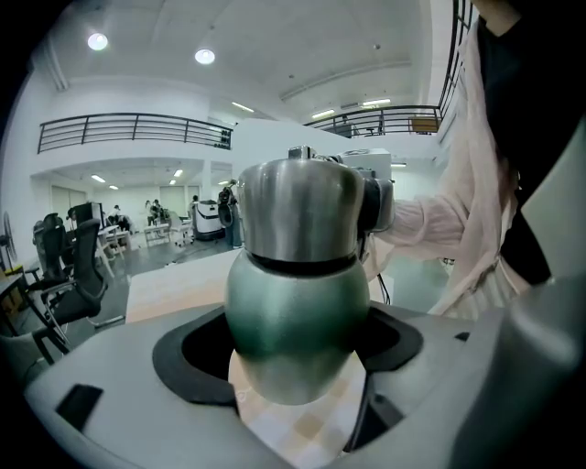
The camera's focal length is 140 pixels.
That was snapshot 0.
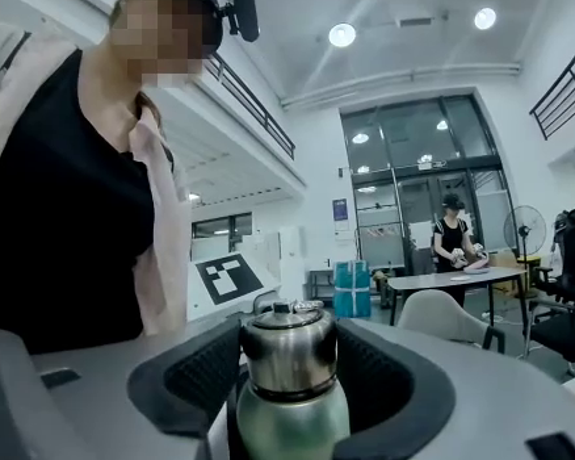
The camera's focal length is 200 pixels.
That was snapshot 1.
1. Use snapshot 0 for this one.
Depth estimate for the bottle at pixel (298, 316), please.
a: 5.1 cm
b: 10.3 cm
b
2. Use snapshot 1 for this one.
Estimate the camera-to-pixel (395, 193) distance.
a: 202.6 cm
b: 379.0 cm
b
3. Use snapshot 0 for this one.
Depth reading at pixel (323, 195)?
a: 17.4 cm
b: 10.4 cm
b
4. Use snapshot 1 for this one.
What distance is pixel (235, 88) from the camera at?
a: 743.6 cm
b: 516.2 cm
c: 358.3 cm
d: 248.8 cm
d
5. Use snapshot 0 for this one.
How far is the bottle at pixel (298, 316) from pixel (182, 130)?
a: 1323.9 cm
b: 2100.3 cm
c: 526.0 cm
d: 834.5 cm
c
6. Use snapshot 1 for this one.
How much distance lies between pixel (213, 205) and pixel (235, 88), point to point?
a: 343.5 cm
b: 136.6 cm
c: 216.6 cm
a
